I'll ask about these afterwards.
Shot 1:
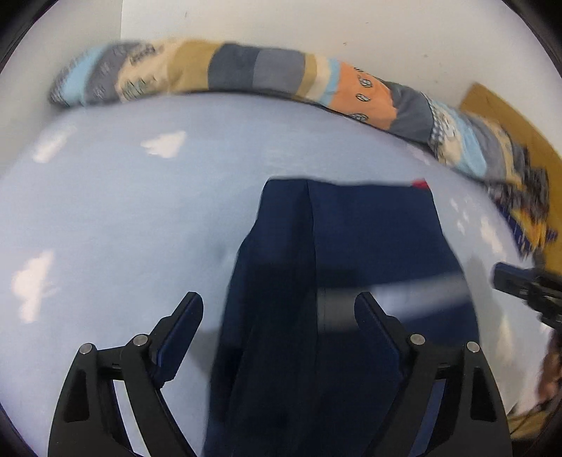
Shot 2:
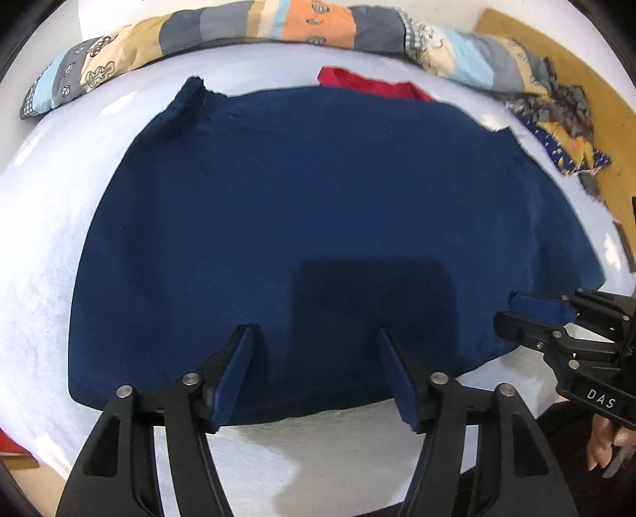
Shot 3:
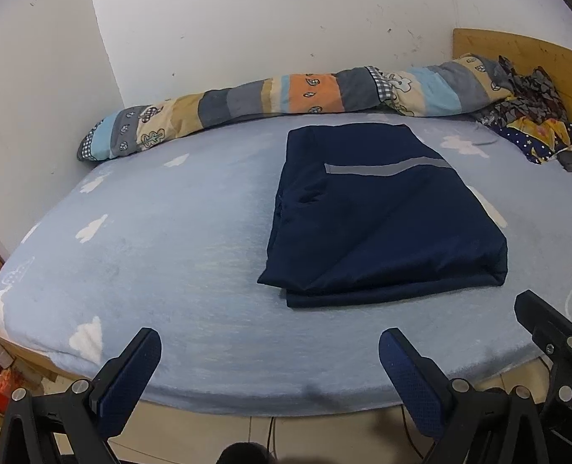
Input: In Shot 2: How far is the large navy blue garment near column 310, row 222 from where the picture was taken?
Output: About 6.3 inches.
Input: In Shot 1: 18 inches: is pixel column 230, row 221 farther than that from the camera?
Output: nope
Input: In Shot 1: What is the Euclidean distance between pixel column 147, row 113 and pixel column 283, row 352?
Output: About 19.5 inches.
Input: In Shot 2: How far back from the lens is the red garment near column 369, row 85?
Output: The depth is 11.1 inches.
